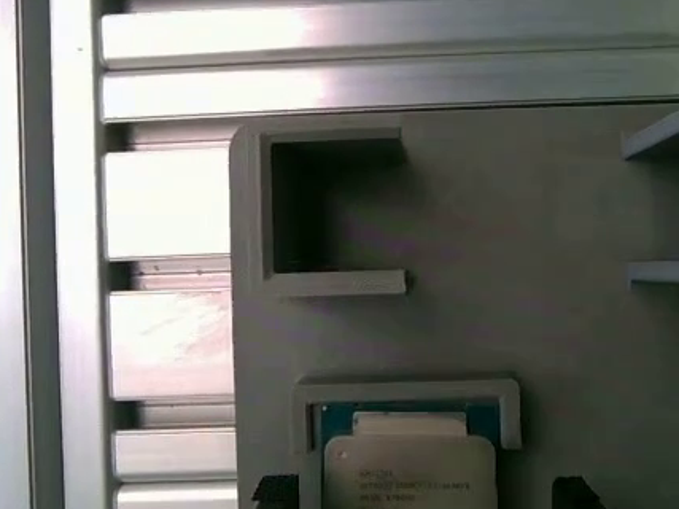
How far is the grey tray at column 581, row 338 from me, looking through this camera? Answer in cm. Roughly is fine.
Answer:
approx. 17 cm
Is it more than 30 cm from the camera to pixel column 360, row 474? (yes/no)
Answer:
no
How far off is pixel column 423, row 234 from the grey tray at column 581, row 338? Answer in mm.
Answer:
approx. 51 mm
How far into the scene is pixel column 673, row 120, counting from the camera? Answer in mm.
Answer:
approx. 135 mm
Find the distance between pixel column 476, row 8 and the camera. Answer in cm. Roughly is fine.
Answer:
approx. 18 cm
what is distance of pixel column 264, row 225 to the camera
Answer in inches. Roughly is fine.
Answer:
approx. 5 in
